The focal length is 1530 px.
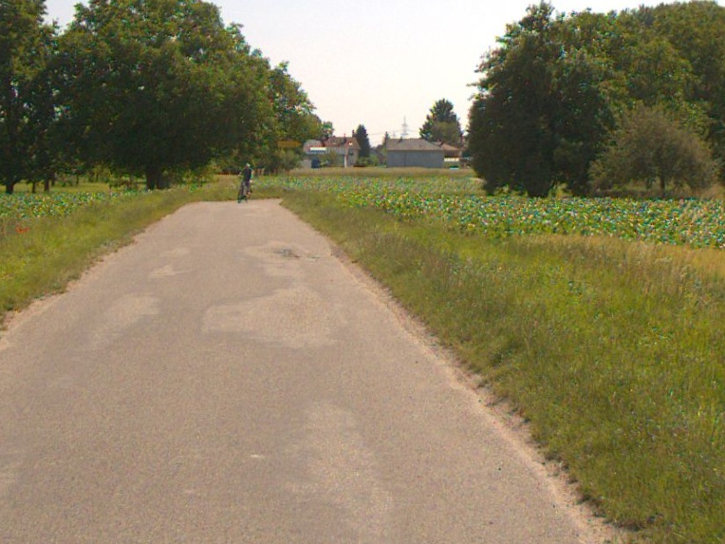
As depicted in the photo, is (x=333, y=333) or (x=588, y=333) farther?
(x=333, y=333)

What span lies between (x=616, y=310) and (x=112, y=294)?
7393 millimetres

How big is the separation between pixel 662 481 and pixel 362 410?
2.87m

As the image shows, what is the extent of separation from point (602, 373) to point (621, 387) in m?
0.26

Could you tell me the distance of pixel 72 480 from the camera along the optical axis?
7.46 meters

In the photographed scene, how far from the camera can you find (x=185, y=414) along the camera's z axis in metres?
9.09

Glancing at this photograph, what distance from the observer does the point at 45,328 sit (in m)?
14.0

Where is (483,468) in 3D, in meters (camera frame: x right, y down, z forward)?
(0.60, 0.93, 7.73)

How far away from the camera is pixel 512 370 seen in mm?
10285

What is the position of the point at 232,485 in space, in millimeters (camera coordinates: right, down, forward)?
(-610, 951, 7280)

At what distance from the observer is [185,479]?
7.40 meters

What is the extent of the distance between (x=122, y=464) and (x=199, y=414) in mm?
1424

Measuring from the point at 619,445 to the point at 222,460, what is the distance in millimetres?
1977

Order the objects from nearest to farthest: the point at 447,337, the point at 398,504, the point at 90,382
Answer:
the point at 398,504
the point at 90,382
the point at 447,337

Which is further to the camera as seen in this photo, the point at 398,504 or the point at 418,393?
the point at 418,393

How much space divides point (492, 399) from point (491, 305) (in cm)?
316

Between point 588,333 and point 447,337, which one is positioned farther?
point 447,337

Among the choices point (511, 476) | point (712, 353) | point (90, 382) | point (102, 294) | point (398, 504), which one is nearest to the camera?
point (398, 504)

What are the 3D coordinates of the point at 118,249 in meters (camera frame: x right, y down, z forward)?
(-4.13, -0.36, 25.93)

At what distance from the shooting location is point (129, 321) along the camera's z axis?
46.9 feet

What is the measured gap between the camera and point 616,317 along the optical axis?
11.8 m

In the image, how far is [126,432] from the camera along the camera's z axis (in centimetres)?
867

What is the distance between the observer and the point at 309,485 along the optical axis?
732 centimetres
